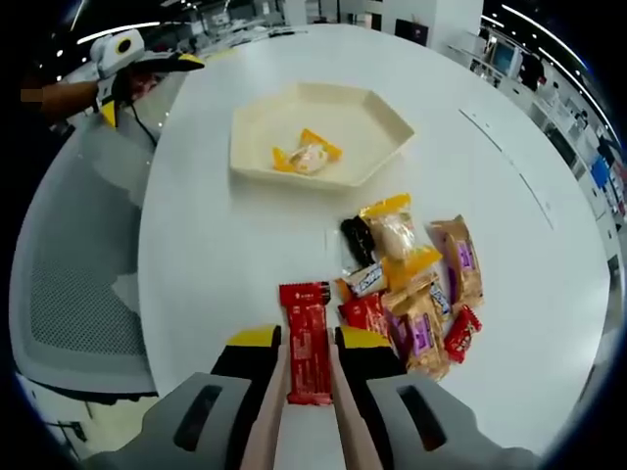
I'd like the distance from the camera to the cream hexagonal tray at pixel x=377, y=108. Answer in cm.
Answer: 23.2 centimetres
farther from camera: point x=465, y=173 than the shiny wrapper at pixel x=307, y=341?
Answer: yes
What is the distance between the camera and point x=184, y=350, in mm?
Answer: 139 millimetres
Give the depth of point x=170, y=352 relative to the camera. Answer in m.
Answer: 0.137 metres
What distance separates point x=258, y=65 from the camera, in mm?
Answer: 418 millimetres
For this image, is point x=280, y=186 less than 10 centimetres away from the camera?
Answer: no
